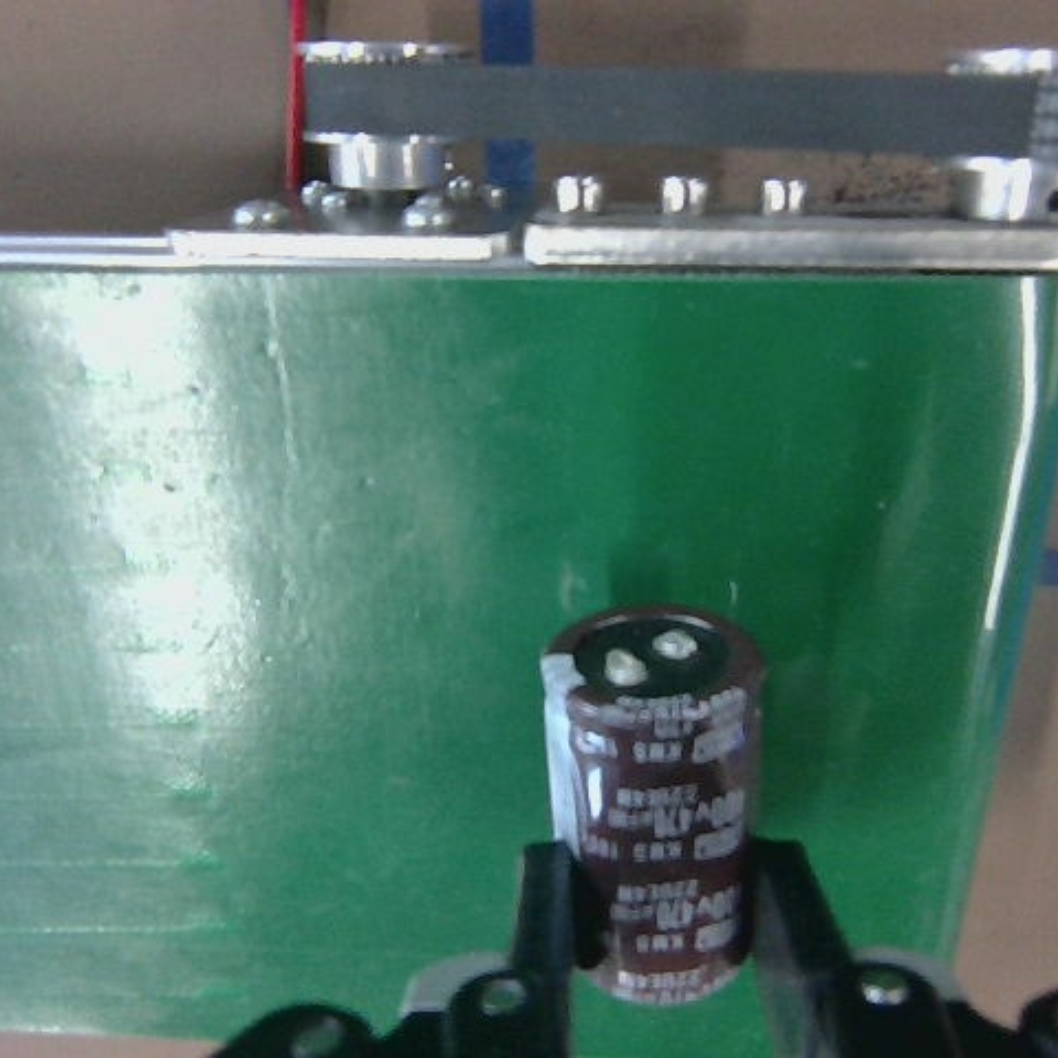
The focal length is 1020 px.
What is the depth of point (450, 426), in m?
0.146
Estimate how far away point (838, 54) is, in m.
0.187
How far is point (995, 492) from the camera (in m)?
0.149
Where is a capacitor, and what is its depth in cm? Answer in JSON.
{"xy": [655, 684], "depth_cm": 13.9}
